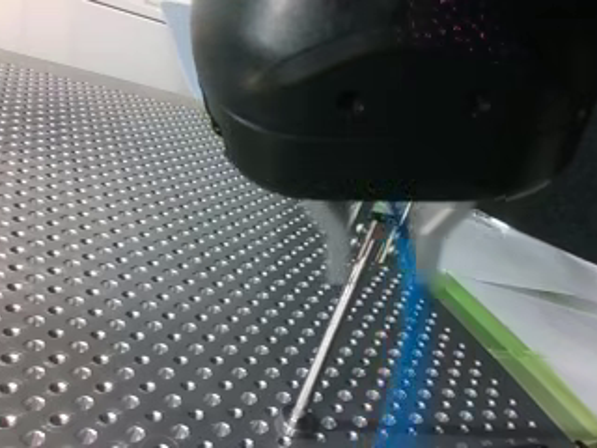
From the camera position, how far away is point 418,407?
340 mm

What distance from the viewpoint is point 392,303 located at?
0.45m

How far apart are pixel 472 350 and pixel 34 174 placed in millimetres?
362

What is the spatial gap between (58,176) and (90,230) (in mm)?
88

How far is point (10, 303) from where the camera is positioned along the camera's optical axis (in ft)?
1.02

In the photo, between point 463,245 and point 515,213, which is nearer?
point 463,245

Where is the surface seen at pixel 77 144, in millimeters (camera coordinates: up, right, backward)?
(72, -201, -539)

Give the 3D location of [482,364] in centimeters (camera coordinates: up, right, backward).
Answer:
(-10.4, 13.5, -40.7)

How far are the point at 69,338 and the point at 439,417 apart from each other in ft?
0.70

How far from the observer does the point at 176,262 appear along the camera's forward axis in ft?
1.32

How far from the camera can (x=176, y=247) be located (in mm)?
422

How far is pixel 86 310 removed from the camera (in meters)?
0.32

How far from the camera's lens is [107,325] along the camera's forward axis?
0.32 meters

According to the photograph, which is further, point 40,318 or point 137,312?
point 137,312

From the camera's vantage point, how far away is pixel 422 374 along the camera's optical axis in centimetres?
37.1

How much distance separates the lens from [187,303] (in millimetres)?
359

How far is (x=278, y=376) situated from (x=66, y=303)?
12.4 centimetres

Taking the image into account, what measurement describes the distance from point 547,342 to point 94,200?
0.39m

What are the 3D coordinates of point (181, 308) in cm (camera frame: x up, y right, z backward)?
(-5.3, -7.2, -35.8)

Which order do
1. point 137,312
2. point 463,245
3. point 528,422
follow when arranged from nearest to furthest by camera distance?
point 137,312 → point 528,422 → point 463,245

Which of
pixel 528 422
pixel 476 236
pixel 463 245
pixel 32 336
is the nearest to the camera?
pixel 32 336

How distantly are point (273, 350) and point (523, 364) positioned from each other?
211mm

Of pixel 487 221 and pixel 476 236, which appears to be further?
pixel 487 221
